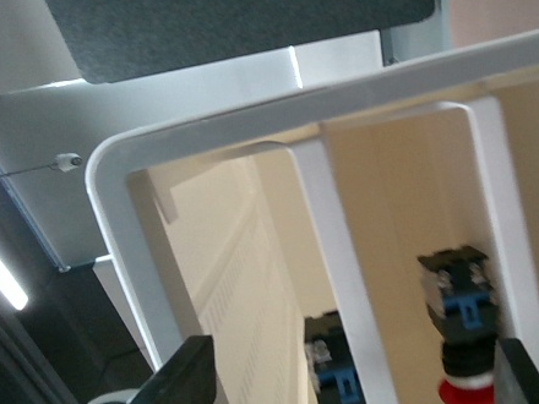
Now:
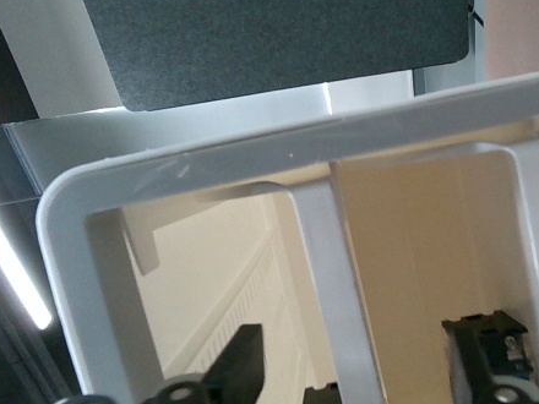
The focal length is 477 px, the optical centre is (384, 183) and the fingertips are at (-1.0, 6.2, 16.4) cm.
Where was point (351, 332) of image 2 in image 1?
[348, 270]
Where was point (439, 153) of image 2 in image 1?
[408, 112]
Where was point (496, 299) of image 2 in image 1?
[462, 235]
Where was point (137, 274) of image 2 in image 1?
[165, 224]
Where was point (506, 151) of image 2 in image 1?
[463, 107]
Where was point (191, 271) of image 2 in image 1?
[199, 224]
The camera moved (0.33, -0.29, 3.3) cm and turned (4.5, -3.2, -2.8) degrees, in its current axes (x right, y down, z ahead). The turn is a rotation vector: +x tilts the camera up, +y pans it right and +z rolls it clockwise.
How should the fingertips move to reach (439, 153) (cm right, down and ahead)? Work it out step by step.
Match in image 1: (408, 112)
Lens distortion: small
With the camera's turn undone = (408, 112) rotated by (-4.5, 3.2, 2.8) degrees = (437, 152)
Parallax in x = 437 - 439 = -2 px, too small to triangulate
Depth by eye ≈ 14.7 cm
Right of the camera = (x - centre x) · depth / focal length = (439 - 384) · 14.7 / 477 = 1.7 cm
Down from the camera = (y - centre y) · depth / focal length = (153 - 183) · 14.7 / 477 = -0.9 cm
From the fingertips = (right, down, depth) - fingertips = (1.7, -0.9, 14.7) - (-1.0, 6.2, 16.4) = (2.7, -7.1, -1.7) cm
Between the fingers? no
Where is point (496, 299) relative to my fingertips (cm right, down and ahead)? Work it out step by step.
Match in image 1: (462, 235)
Lens distortion: small, but there's too little parallax to triangulate reliably
Depth by eye ≈ 21.1 cm
Right of the camera = (x - centre x) · depth / focal length = (496 - 384) · 21.1 / 477 = 5.0 cm
Down from the camera = (y - centre y) · depth / focal length = (299 - 183) · 21.1 / 477 = 5.1 cm
From the fingertips = (right, down, depth) - fingertips = (5.0, 5.1, 21.1) - (-1.0, 6.2, 16.4) = (6.0, -1.1, 4.7) cm
Between the fingers? no
